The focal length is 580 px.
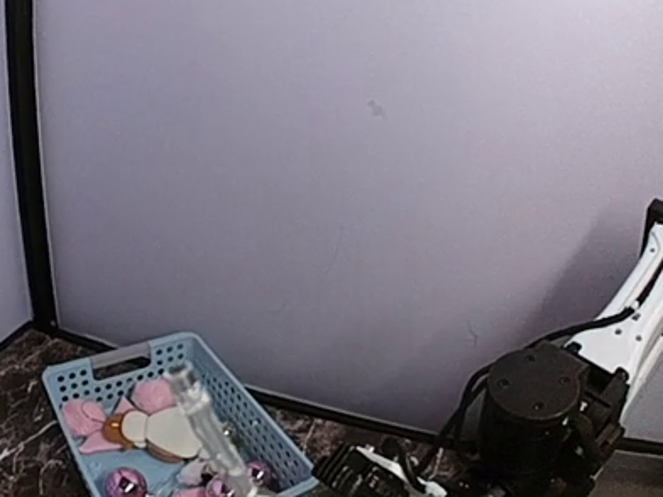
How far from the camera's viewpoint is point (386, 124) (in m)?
0.652

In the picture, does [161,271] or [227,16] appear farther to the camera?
[161,271]

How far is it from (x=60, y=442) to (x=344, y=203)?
45.8 centimetres

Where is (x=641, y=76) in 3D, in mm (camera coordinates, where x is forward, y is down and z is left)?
(558, -179, -346)

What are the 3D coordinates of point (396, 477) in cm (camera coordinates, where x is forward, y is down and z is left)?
(29.3, 12.1, -3.7)

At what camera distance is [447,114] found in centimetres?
62.9

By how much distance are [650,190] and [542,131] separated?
0.490ft

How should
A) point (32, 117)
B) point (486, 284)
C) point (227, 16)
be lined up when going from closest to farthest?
point (227, 16)
point (486, 284)
point (32, 117)

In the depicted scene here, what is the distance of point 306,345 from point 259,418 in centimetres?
18.9

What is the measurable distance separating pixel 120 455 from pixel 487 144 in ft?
1.817

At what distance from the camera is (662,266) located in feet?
1.517

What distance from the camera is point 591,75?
0.573 meters

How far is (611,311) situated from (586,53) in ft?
0.941

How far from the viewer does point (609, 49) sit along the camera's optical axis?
1.825 feet

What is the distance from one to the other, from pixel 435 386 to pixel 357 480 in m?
0.518

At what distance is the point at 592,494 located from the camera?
0.643 meters

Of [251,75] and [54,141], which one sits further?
[54,141]

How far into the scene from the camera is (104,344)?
865 mm

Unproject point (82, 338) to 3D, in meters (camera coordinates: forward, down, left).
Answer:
(0.852, 0.147, 0.391)

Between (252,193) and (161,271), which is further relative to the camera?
(161,271)

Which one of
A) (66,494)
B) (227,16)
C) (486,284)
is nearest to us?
(66,494)

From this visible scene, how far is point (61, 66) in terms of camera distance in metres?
0.717

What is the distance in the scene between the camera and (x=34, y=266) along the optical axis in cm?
84.5
